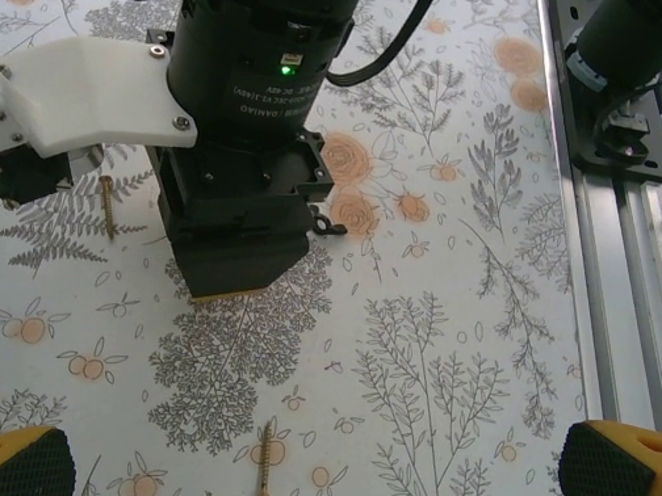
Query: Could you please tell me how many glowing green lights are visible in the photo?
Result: There is one glowing green light.
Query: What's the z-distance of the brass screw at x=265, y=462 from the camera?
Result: 237 mm
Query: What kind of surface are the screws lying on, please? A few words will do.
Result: On a white, plant-patterned surface
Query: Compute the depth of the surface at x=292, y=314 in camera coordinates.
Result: 276 mm
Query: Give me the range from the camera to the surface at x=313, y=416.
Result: 253 mm
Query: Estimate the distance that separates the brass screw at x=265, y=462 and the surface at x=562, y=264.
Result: 212 mm
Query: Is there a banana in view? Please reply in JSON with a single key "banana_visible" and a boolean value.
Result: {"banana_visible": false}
